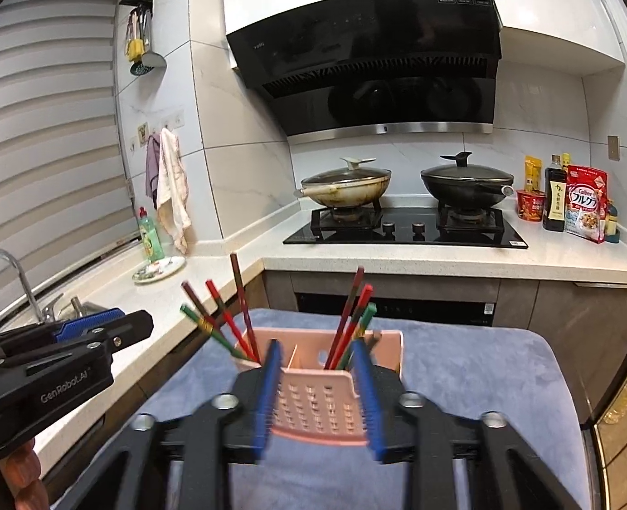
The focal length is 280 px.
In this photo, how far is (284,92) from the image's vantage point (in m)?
0.987

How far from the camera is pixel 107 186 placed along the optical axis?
87.3cm

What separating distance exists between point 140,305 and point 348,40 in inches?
39.30

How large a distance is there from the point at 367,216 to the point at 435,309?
428 mm

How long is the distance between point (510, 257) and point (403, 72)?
71.5cm

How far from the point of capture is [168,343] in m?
0.507

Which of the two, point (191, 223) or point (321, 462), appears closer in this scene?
point (321, 462)

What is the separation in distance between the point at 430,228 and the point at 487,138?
1.785 ft

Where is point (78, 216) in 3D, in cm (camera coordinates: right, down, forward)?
(-86.6, -16.6, 76.2)

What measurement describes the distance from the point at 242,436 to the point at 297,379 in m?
0.211

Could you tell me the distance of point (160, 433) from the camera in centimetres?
6.3

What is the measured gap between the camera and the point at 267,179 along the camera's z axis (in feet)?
3.672

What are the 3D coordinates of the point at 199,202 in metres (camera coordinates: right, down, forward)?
(-0.370, -0.176, 0.857)

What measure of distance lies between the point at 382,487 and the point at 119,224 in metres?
1.189

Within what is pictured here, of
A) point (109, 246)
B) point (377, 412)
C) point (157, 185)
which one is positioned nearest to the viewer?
point (377, 412)

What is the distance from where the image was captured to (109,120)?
2.726 ft

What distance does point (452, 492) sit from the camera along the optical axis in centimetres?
4.0

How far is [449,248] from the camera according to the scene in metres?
0.695

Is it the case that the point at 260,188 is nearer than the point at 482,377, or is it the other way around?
the point at 482,377

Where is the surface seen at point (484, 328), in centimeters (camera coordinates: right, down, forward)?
(33.6, 13.8, 46.3)

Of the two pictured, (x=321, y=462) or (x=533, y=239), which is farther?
(x=533, y=239)

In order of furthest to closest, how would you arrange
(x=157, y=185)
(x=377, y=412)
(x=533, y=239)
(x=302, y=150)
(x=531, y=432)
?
(x=302, y=150), (x=157, y=185), (x=533, y=239), (x=531, y=432), (x=377, y=412)

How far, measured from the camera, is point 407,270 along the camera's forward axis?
67.7 cm
